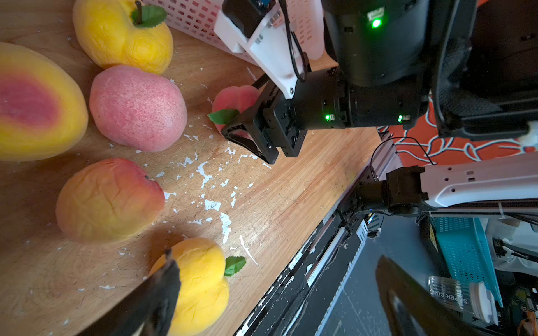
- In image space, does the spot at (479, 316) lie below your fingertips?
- yes
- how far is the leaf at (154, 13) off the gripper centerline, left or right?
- 11.0 centimeters left
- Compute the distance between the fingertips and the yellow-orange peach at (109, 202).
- 13.7 centimeters
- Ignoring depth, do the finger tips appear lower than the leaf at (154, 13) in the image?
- yes
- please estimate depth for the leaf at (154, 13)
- 17.5 centimeters
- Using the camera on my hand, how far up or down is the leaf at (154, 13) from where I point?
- 12.5 centimeters up
